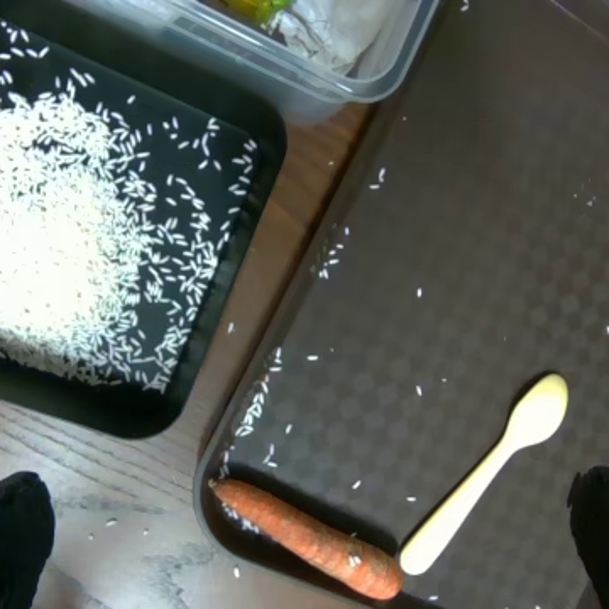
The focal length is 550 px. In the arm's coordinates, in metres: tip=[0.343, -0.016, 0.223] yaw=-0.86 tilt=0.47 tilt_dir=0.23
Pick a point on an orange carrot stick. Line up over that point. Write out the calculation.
Orange carrot stick: at (334, 552)
Where the gripper would land: (213, 346)
Gap right in the picture ≈ 0.069 m
Gap up in the picture ≈ -0.121 m
Picture right, in the arm's axes = (cos(yaw), sin(yaw)) = (cos(-0.86), sin(-0.86)) = (0.652, -0.758)
Picture up, in the arm's axes = (-sin(yaw), cos(yaw)) = (0.758, 0.652)
Move = gap right × picture right + gap up × picture up = 0.069 × (0.652, -0.758) + (-0.121) × (0.758, 0.652) = (-0.047, -0.131) m
Goal = tip + move = (0.343, -0.016) + (-0.047, -0.131) = (0.296, -0.147) m
Distance to move = √((-0.047)² + (-0.131)²) = 0.139 m
Lined up to begin with (within 0.02 m)? 0.139 ≥ 0.02, so no
